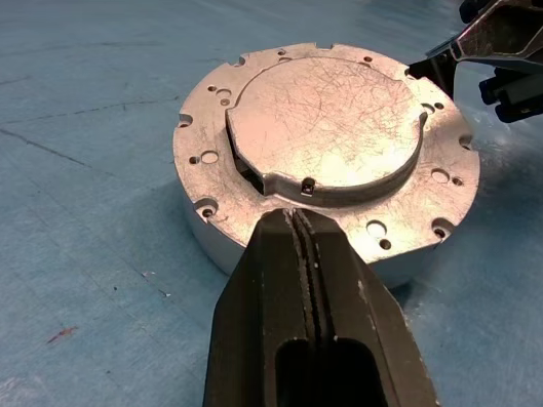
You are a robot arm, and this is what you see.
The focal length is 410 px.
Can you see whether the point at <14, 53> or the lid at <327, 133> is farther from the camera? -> The point at <14, 53>
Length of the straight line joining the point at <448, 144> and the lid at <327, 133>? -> ~4.3 cm
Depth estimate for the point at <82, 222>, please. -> ~13.0 cm
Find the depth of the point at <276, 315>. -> ~6.2 cm
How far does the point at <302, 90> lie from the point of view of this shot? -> ~14.0 cm
